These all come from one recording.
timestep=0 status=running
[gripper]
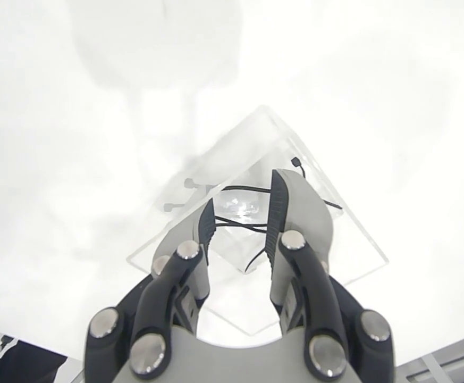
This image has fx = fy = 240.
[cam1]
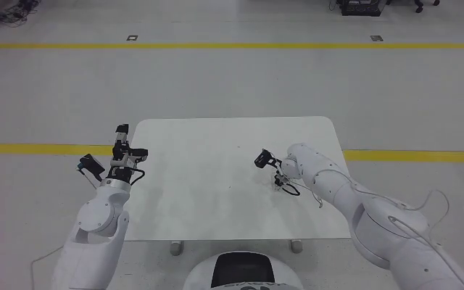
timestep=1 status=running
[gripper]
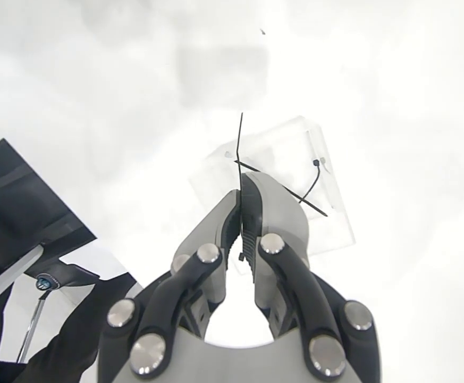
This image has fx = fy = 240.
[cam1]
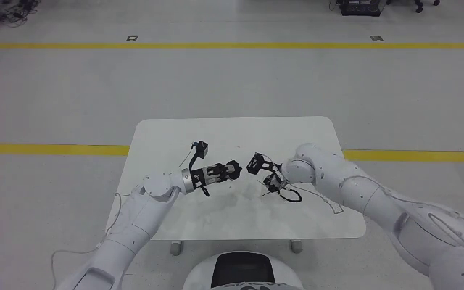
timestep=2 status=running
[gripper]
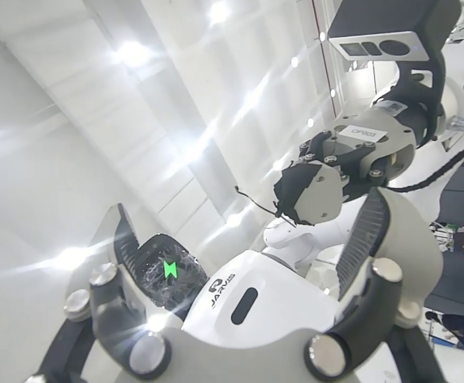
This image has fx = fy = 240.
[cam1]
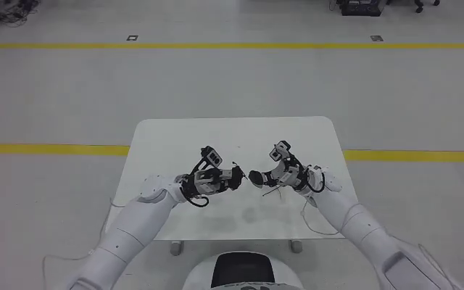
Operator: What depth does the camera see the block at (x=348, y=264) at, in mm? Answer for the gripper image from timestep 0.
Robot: Approx. 180 mm.
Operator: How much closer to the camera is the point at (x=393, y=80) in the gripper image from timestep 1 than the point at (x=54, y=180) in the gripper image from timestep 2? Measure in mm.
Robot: 3822 mm.
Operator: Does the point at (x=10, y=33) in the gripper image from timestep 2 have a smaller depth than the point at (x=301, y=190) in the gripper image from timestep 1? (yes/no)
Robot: No.
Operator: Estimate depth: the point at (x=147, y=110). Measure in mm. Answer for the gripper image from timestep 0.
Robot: Approx. 116 mm.
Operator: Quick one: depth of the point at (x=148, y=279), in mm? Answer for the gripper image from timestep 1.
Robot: Approx. 262 mm.
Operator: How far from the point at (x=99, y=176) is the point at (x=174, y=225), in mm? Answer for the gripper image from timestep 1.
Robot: Approx. 81 mm.
